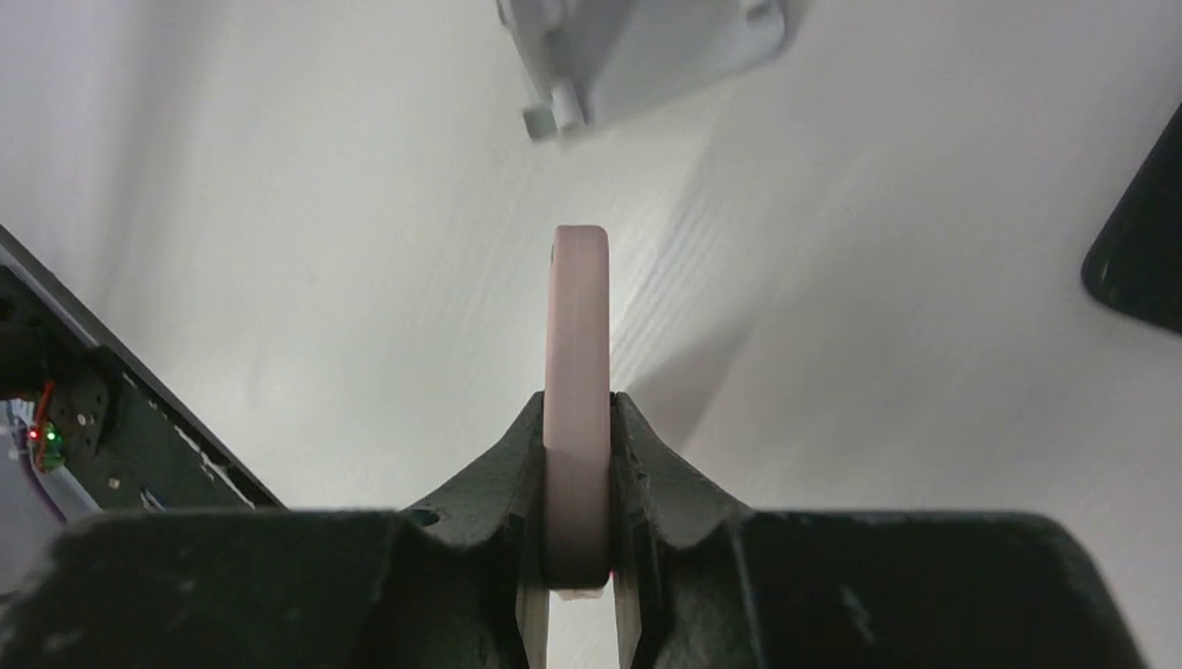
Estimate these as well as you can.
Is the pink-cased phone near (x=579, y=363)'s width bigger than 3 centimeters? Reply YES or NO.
NO.
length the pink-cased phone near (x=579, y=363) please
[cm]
6.9 centimeters end to end.
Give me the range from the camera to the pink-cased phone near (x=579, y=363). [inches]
Around 4.3 inches.
